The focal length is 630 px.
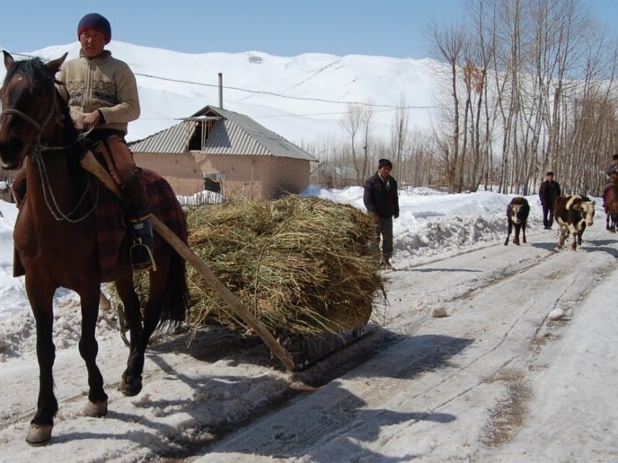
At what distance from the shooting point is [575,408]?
5149 mm

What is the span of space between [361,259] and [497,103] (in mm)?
39797

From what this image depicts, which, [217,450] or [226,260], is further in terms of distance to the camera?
[226,260]

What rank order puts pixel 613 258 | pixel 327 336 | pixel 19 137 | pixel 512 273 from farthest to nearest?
pixel 613 258 > pixel 512 273 > pixel 327 336 > pixel 19 137

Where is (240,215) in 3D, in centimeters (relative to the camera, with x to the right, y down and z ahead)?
(-70, -16, 638)

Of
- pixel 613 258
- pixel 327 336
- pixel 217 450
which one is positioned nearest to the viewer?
pixel 217 450

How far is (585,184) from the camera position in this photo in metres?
54.9

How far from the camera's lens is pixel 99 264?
4.20 metres

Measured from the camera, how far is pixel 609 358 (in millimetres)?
6676

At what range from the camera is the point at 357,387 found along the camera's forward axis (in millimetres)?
5469

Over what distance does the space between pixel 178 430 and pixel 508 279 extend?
28.0ft

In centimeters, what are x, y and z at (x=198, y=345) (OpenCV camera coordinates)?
(-111, 115, 633)

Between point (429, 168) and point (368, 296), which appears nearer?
point (368, 296)

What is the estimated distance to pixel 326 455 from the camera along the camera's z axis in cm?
406

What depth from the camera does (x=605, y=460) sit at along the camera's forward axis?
165 inches

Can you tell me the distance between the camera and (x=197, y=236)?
613 cm

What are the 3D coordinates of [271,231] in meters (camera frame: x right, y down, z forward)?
(-0.37, 0.00, 6.12)

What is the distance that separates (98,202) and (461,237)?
46.8 feet

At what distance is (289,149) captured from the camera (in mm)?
38616

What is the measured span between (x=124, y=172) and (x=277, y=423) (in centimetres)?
210

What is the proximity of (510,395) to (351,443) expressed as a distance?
1808mm

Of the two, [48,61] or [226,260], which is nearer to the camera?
[48,61]

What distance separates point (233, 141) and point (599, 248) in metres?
22.5
